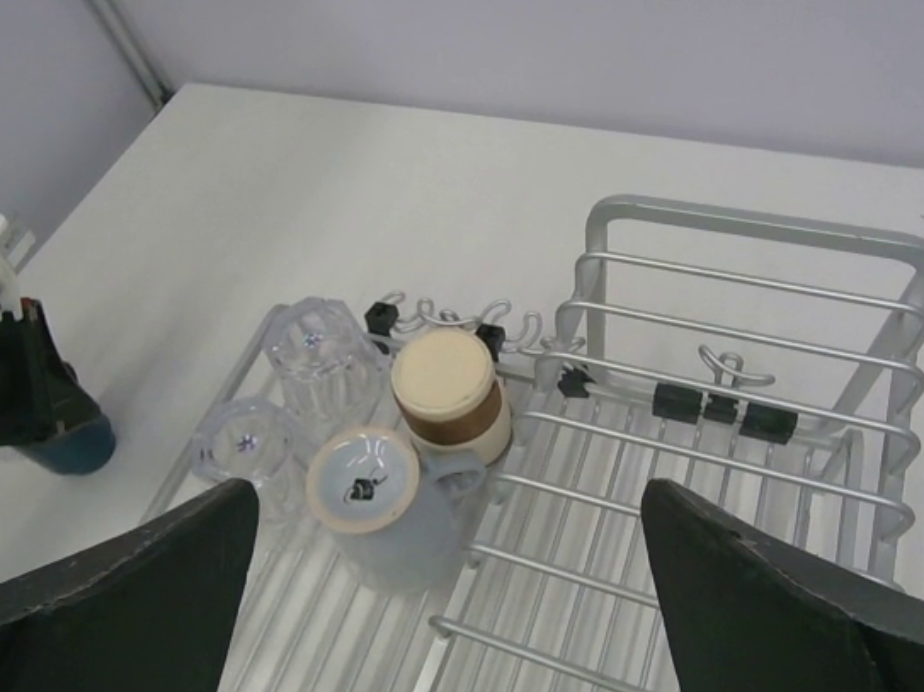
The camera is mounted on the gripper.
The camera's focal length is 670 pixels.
[request] Sideways, where's the silver dish rack seen at (519, 682) compared to the fingertips?
[reply] right: 4.0 cm
[request] Give the distance from the end effector fingertips to the tan cup seen at (448, 390).
[reply] 26.1 cm
[request] In the direction the gripper is pointing, how far off is the silver dish rack seen at (519, 682)?
[reply] 5.7 cm
